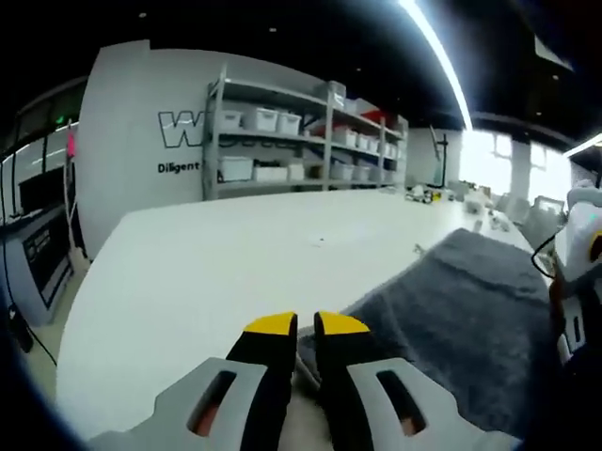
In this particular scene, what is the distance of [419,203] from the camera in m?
1.06

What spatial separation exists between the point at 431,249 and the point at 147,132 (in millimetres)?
2649

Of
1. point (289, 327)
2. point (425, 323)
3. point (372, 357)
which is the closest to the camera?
point (372, 357)

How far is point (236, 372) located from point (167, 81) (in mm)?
2816

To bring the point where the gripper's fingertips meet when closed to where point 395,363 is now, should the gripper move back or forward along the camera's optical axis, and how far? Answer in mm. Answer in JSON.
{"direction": "back", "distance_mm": 68}

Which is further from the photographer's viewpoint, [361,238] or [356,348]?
[361,238]

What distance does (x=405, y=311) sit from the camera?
0.20 meters

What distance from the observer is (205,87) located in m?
1.86

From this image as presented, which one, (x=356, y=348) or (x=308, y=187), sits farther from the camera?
(x=308, y=187)

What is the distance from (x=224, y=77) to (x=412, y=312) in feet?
7.17

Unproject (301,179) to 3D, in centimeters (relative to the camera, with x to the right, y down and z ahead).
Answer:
(-4.3, -61.1, 269.2)

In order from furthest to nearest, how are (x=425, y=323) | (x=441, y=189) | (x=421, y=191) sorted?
1. (x=441, y=189)
2. (x=421, y=191)
3. (x=425, y=323)

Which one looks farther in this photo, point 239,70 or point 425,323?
point 239,70

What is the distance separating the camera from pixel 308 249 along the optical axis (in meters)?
0.38

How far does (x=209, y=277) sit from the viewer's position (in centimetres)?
25.7

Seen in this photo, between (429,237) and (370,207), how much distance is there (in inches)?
15.02

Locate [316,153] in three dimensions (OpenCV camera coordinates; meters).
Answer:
(0.204, -1.214, 3.269)

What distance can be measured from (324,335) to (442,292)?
0.805 ft

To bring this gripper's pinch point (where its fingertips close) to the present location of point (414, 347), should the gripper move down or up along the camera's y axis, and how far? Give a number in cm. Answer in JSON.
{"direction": "down", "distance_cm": 6.8}

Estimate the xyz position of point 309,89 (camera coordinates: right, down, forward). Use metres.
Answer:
(0.091, -2.299, 2.846)

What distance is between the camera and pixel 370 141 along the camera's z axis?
3.24 meters

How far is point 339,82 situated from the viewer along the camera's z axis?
121.66 inches

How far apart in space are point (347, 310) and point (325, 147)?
8.520ft

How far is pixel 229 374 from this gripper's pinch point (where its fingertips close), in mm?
75

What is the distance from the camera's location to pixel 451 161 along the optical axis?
441.2 cm

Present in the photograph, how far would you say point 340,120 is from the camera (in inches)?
124.81

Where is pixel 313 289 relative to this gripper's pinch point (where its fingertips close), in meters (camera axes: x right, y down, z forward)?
(0.014, 0.035, 0.126)
